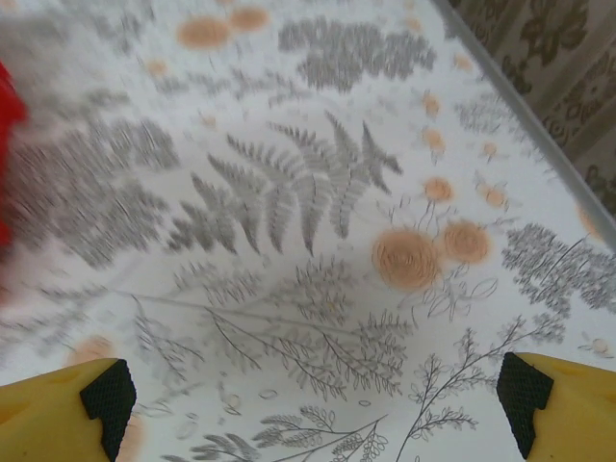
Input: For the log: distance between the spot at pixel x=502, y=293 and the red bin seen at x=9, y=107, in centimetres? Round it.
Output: 32 cm
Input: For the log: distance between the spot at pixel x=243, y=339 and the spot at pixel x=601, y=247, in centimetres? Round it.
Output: 23 cm
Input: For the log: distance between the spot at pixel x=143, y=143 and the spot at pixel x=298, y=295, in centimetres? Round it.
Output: 14 cm
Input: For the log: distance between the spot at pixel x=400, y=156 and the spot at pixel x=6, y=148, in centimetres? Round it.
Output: 25 cm
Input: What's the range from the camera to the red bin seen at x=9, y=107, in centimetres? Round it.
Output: 23 cm
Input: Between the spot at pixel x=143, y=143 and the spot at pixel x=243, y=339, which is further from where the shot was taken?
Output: The spot at pixel x=143, y=143
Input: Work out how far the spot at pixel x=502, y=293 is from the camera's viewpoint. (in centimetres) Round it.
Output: 22 cm
